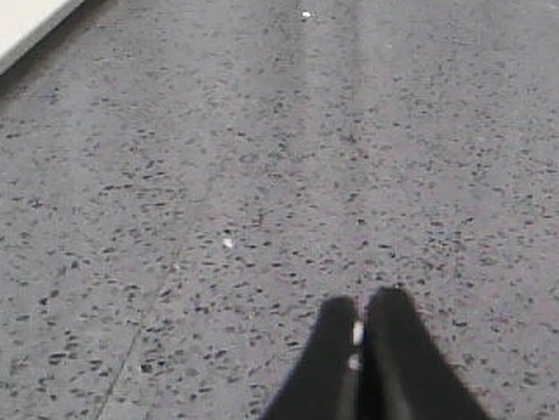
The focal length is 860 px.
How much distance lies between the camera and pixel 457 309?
24.2 cm

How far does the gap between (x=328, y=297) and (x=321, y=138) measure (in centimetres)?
9.1

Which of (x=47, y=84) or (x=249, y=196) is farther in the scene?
(x=47, y=84)

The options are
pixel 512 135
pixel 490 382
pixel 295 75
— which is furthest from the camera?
pixel 295 75

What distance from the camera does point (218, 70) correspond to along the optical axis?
1.208ft

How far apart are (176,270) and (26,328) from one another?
0.043 m

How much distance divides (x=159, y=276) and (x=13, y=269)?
40 mm

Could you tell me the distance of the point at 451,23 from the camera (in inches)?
16.93

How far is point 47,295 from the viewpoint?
242mm

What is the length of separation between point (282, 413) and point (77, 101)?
0.270 m

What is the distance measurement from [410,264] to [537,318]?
0.040 metres

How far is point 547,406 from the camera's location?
8.37 inches

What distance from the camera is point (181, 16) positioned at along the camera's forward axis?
419 millimetres

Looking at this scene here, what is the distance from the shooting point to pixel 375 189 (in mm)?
293

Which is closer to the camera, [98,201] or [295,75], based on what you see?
[98,201]

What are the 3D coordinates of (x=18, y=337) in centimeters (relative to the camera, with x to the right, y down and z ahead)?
(-6.5, 3.1, 22.8)

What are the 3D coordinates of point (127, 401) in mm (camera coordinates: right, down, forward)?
(-35, 44, 212)

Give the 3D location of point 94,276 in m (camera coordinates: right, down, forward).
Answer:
(-0.051, 0.018, 0.250)

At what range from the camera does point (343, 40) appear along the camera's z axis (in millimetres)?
404

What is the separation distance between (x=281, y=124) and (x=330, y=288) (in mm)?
100

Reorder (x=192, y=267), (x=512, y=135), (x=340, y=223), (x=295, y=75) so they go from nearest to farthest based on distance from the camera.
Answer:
(x=192, y=267)
(x=340, y=223)
(x=512, y=135)
(x=295, y=75)

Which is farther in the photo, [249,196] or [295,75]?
[295,75]

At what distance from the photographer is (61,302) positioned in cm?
24.0
